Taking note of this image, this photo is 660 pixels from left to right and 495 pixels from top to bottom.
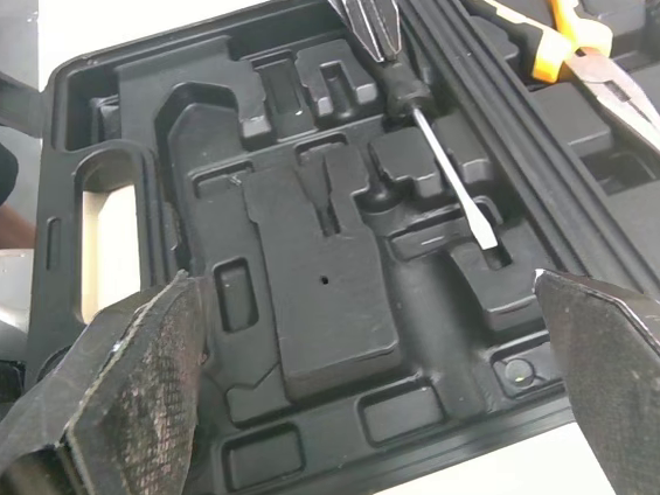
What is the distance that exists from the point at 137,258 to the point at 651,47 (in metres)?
0.250

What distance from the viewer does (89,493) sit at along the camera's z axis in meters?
0.055

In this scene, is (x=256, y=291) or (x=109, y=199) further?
(x=109, y=199)

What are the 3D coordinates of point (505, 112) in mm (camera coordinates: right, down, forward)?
(71, -55, 182)

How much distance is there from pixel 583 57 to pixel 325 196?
126mm

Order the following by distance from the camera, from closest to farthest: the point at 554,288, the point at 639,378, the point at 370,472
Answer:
the point at 639,378
the point at 554,288
the point at 370,472

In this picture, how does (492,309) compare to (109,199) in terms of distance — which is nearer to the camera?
(492,309)

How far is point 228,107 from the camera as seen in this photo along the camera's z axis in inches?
8.92

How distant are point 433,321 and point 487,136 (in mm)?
77

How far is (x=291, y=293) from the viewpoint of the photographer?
0.163 m

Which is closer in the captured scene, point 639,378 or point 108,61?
point 639,378

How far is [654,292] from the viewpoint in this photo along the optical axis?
136 millimetres

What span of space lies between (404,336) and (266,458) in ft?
0.196

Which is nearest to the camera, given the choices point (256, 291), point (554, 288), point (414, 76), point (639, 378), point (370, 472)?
point (639, 378)

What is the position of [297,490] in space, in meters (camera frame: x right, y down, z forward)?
(-0.010, 0.074, 0.141)

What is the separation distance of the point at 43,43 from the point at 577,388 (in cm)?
34.9

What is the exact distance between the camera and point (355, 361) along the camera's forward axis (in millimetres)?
149

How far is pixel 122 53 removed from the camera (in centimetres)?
24.2

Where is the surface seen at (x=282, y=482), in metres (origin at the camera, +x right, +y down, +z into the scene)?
(-0.015, 0.074, 0.145)

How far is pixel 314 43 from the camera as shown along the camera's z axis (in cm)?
24.5

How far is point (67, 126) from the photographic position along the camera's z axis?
21.8 cm

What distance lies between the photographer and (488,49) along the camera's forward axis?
0.640 ft

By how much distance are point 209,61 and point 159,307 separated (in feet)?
0.626
